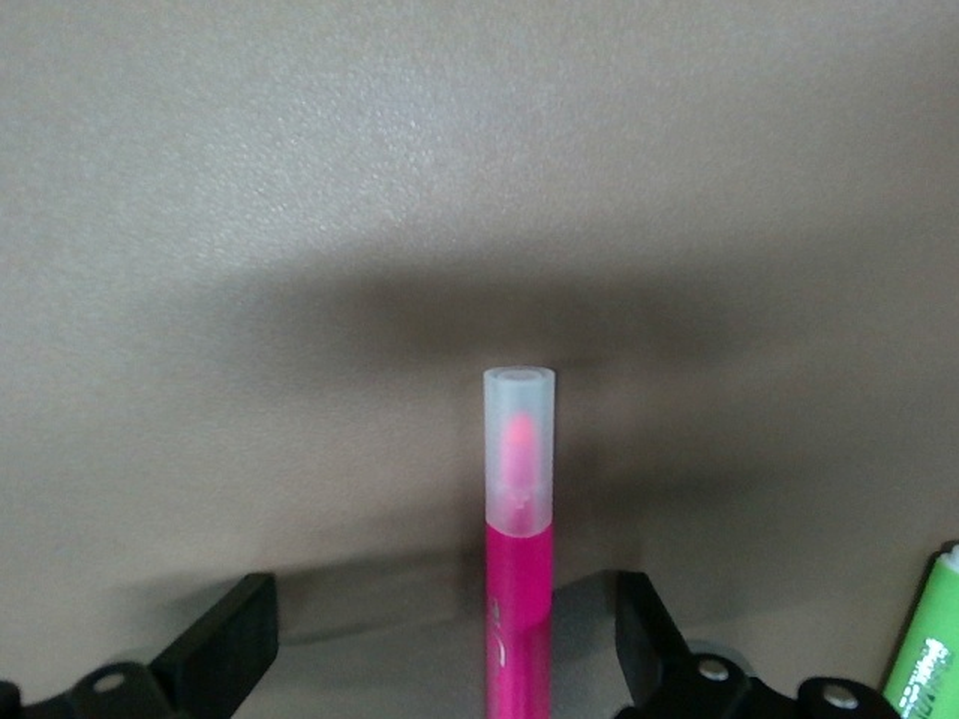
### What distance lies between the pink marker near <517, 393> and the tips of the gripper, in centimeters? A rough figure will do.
7 cm

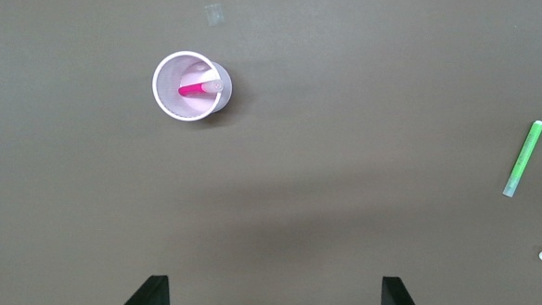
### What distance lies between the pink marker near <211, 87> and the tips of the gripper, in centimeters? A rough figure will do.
35 cm

